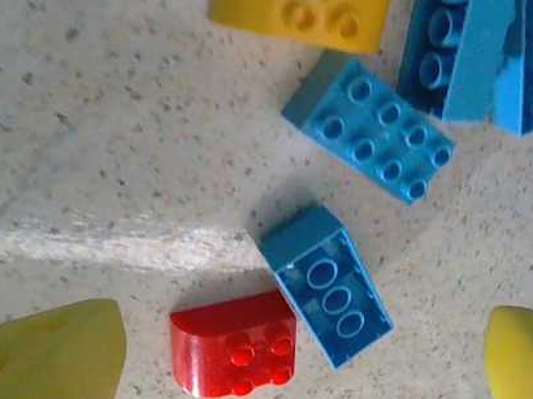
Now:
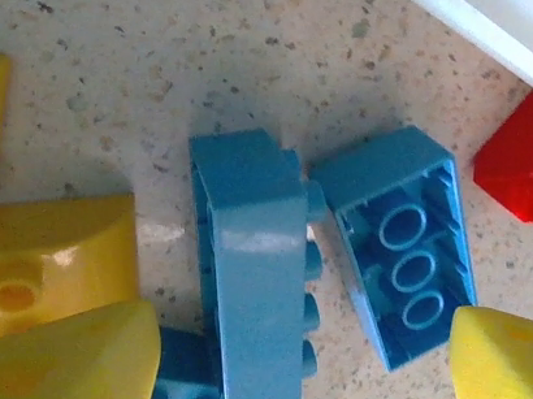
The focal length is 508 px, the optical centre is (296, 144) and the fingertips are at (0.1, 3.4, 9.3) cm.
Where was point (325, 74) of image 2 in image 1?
out of view
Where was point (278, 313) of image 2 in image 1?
[494, 33]
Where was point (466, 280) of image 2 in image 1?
out of view
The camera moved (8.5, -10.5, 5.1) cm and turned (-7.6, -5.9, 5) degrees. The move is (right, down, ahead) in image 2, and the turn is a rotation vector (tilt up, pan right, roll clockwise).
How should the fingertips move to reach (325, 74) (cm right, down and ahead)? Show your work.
Match in image 1: out of view, so can't triangulate
Estimated depth ≈ 12.5 cm
Right of the camera = (x − centre x) × depth ÷ focal length = (325 − 296) × 12.5 ÷ 508 = 0.7 cm
Down from the camera = (y − centre y) × depth ÷ focal length = (74 − 144) × 12.5 ÷ 508 = -1.7 cm
Offset = (right, down, depth) − fingertips = (0.7, -1.7, 12.5) − (0.1, 3.4, 9.3) = (0.6, -5.1, 3.2) cm
Between the fingers? no
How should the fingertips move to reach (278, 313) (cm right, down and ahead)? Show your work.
Match in image 1: (494, 33)
Lens distortion: small
With the camera's turn undone = (494, 33) rotated by (7.6, 5.9, -5) degrees = (552, -69)
Shift in y = -69 − 313 = -382 px
Pixels from centre = -69 − 144 = -213 px
Depth = (focal length × move down − pixels from centre × move ahead) ÷ shift = (508 × (-10.5) − (-213) × 5.1) ÷ (-382) = (-5334 − (-1086.3)) ÷ (-382) = -4247.7 ÷ (-382) = 11.1 cm
Right of the camera = (x − centre x) × depth ÷ focal length = (278 − 296) × 11.1 ÷ 508 = -0.4 cm
Down from the camera = (y − centre y) × depth ÷ focal length = (313 − 144) × 11.1 ÷ 508 = 3.7 cm
Offset = (right, down, depth) − fingertips = (-0.4, 3.7, 11.1) − (0.1, 3.4, 9.3) = (-0.5, 0.3, 1.8) cm
Between the fingers? maybe
